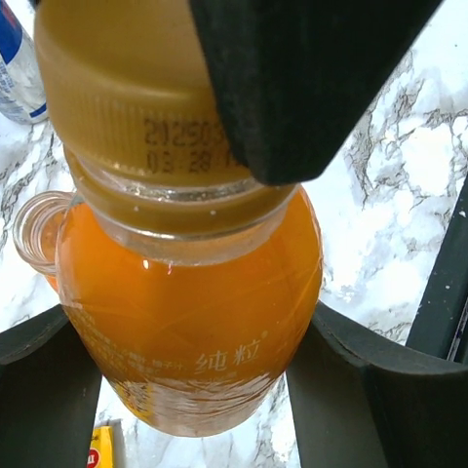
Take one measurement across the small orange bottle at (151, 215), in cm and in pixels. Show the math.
True span ≈ 5.2 cm
Edge pixels: (62, 224), (308, 202)
Span in the image = sqrt((308 - 62)^2 + (224 - 202)^2) = 247 px
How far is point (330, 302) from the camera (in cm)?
27.0
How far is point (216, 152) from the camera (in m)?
0.04
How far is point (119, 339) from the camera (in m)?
0.07
